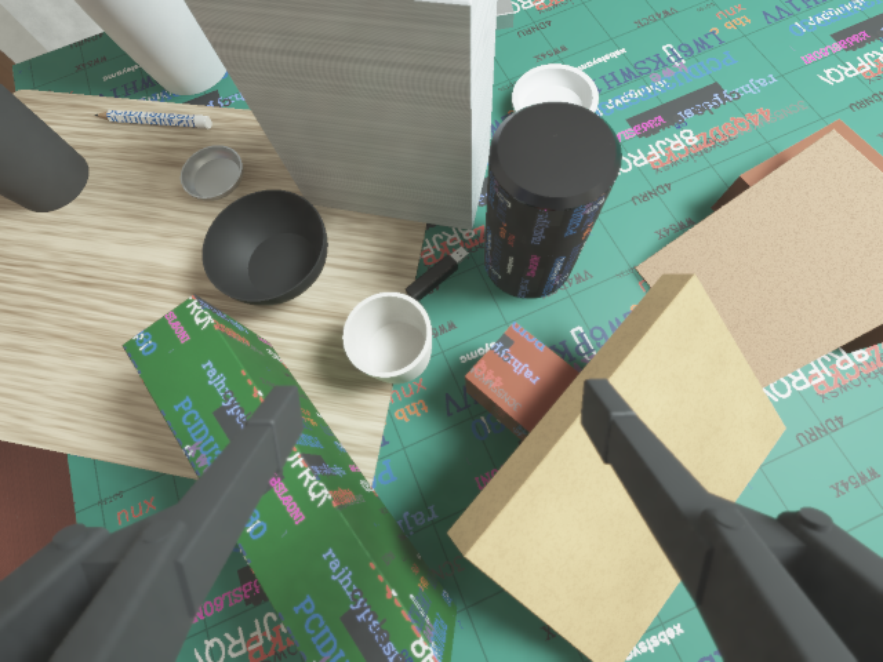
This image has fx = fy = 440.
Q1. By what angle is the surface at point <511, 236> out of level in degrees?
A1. 90

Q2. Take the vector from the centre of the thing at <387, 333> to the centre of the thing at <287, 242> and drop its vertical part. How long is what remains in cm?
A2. 11

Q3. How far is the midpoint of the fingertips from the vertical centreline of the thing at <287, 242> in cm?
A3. 19

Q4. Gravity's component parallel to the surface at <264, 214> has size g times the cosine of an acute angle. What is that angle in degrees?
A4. 29

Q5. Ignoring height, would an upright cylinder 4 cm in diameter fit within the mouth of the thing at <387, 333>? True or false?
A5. True

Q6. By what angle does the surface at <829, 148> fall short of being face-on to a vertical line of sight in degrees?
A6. 26

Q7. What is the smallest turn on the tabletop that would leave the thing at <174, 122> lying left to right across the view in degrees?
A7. 8

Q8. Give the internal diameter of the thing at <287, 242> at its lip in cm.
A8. 9

